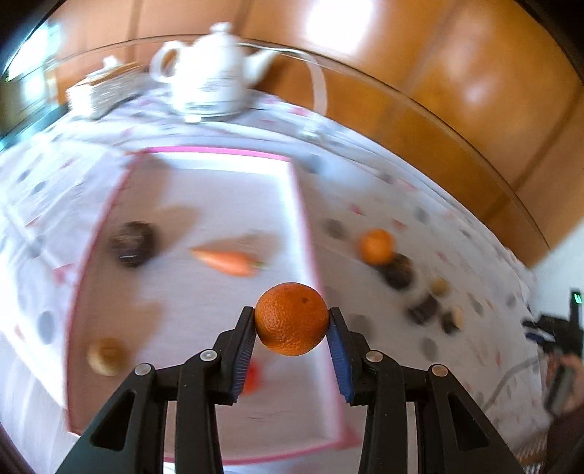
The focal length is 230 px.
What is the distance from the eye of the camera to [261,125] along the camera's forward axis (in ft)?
1.20

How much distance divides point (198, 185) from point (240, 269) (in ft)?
0.41

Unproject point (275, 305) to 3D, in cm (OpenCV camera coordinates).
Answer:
(-0.7, 2.4, 10.2)

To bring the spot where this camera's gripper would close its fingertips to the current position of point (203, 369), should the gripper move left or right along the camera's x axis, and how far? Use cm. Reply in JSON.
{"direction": "left", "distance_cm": 2.9}

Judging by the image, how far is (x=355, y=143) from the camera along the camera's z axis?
1.374ft

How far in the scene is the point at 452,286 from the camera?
0.29 metres

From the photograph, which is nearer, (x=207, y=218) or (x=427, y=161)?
(x=207, y=218)

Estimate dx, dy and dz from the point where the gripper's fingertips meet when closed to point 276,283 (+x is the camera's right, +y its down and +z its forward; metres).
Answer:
(-0.012, -0.009, 0.065)

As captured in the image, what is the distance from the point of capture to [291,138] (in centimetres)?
30.9

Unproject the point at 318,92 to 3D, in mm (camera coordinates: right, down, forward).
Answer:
(59, -343, 382)

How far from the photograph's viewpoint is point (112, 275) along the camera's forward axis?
14.9cm

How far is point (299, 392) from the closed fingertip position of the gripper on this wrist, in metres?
0.07

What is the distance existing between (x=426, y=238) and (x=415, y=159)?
0.713 ft

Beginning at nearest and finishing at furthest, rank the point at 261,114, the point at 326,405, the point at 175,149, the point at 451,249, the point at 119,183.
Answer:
the point at 326,405, the point at 119,183, the point at 175,149, the point at 451,249, the point at 261,114

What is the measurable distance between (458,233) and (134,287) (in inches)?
20.81

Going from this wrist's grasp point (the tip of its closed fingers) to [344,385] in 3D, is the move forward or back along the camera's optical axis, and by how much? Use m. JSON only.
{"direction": "back", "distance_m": 0.063}

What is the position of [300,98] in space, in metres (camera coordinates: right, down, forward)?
(0.022, -0.337, 0.403)

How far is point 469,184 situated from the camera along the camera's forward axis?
0.41 m

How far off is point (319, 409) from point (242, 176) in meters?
0.26

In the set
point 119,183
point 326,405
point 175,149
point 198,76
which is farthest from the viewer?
point 198,76

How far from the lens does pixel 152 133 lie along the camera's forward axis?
27.3 cm

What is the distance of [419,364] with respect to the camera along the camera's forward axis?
192mm

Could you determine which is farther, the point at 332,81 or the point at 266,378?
the point at 332,81

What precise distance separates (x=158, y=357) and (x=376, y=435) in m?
0.15

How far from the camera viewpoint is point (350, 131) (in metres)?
0.41

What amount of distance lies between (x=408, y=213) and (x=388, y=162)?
13.8 centimetres
